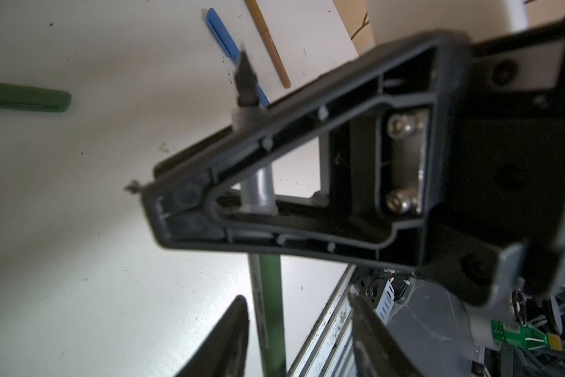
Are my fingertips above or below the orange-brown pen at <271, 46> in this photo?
In the photo, the fingertips are below the orange-brown pen at <271, 46>.
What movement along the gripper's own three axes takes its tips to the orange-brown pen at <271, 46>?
You'd move 41 mm left, 125 mm up and 318 mm forward.
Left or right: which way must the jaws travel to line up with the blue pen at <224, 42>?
Left, no doubt.
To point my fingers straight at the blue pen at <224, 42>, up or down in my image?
Go up.
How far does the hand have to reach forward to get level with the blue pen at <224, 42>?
It's 266 mm.
